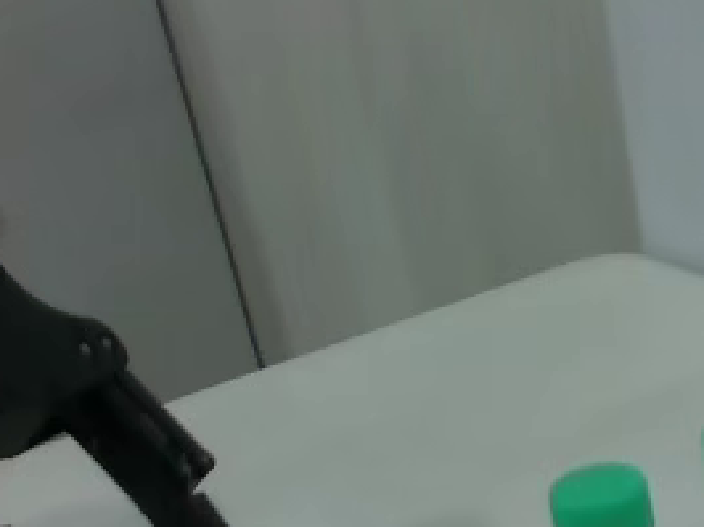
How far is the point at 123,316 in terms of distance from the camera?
2296 millimetres

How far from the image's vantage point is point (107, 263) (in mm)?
2276

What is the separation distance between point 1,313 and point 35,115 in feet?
6.05

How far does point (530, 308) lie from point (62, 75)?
1.47m

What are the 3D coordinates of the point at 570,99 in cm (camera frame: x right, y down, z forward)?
(16.9, -12.7, 124.6)

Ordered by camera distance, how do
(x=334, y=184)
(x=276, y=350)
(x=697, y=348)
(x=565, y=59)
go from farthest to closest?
1. (x=276, y=350)
2. (x=334, y=184)
3. (x=565, y=59)
4. (x=697, y=348)

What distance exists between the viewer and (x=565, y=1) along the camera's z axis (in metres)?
1.21

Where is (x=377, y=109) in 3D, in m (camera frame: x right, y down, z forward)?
(0.026, -0.155, 1.633)

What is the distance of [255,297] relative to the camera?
229.0cm

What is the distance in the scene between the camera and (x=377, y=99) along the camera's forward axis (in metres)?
1.63

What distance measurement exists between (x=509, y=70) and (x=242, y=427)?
629mm

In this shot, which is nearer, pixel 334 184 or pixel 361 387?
pixel 361 387

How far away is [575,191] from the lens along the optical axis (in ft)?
4.20

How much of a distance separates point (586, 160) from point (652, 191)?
374mm

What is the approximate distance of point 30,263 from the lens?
2.25 metres

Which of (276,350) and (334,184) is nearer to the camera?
(334,184)

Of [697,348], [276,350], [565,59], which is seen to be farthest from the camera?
[276,350]

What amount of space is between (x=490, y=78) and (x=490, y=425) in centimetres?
69.3

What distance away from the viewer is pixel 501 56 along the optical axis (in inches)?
52.58

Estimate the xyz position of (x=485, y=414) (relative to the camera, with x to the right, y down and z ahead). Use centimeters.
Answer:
(6.1, 6.9, 73.3)

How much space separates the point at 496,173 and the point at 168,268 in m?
0.97

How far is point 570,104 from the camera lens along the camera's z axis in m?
1.25
